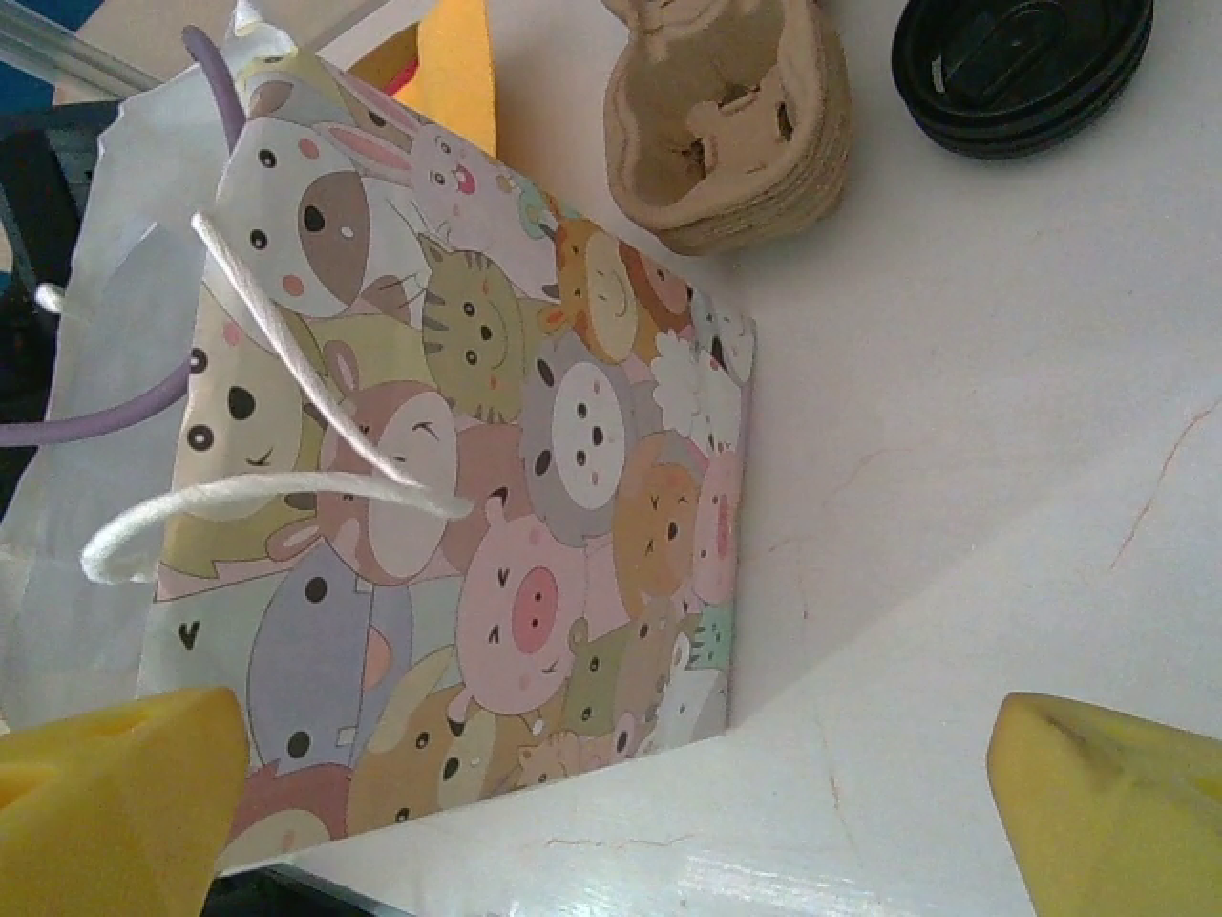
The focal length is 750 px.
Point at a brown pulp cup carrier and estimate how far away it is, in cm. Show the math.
Pixel: (728, 123)
Edges: (606, 127), (850, 124)
Size in pixels = sqrt((850 - 606)^2 + (127 - 124)^2) = 244 px
True size ≈ 11.0 cm
Distance from the camera = focal length * true size / size in pixels = 750 * 11.0 / 244 = 33.8 cm
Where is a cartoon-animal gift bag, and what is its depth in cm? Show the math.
Pixel: (447, 562)
Edges: (339, 837), (547, 196)
Size in pixels = sqrt((547 - 339)^2 + (837 - 196)^2) = 674 px
True size ≈ 18.0 cm
Distance from the camera = focal length * true size / size in pixels = 750 * 18.0 / 674 = 20.0 cm
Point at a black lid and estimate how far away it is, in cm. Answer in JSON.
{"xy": [999, 77], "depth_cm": 30.3}
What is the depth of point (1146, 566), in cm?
27.2
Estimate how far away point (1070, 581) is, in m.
0.285
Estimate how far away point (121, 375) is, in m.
0.250
